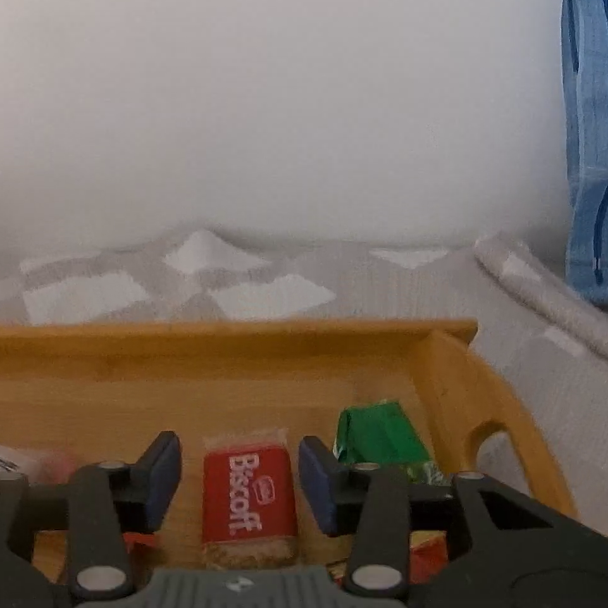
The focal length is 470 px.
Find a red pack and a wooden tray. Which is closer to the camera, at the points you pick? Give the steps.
Red pack: at (248, 518), depth ≈ 16.4 cm
Wooden tray: at (93, 393), depth ≈ 24.7 cm
Depths: 16.4 < 24.7
Closer: red pack
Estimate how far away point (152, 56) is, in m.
0.36
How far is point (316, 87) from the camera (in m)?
0.36
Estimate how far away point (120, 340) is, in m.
0.26
